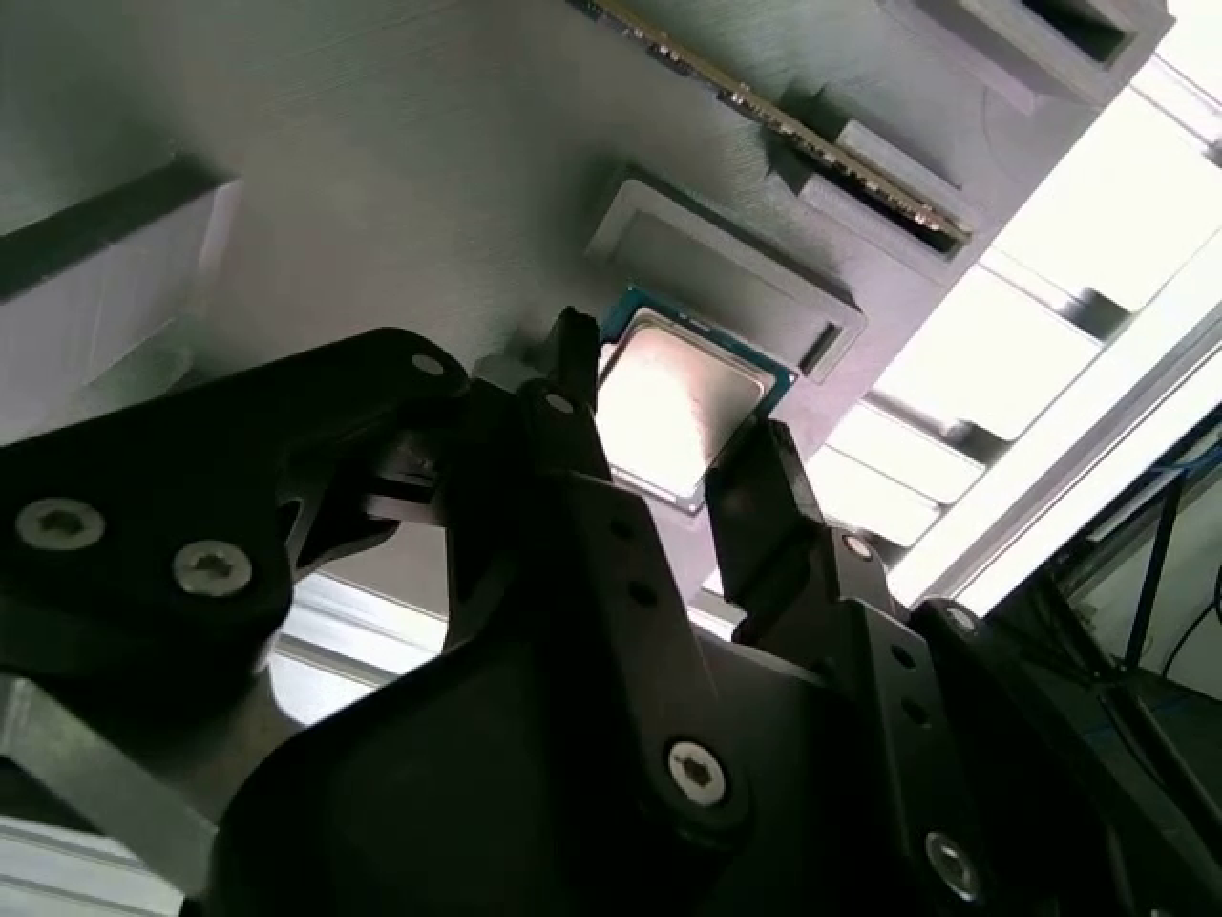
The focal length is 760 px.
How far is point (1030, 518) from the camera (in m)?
0.206
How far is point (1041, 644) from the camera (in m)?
1.130
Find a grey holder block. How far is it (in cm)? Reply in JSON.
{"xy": [680, 249], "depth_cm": 14.9}
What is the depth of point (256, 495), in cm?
7.6
